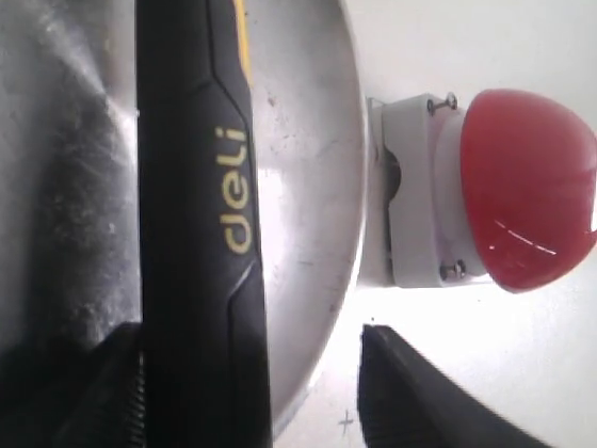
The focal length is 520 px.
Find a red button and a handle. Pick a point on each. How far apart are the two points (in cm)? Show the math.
Red button: at (529, 152), depth ≈ 20.4 cm
Handle: at (209, 424), depth ≈ 9.0 cm
Difference across the image ≈ 12.9 cm
Depth difference = 20.4 - 9.0 = 11.4 cm
Distance = √(difference across the image² + depth difference²) = √(12.9² + 11.4²) = 17.2 cm
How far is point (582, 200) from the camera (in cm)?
20.8
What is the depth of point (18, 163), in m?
0.112
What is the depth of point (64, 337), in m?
0.117
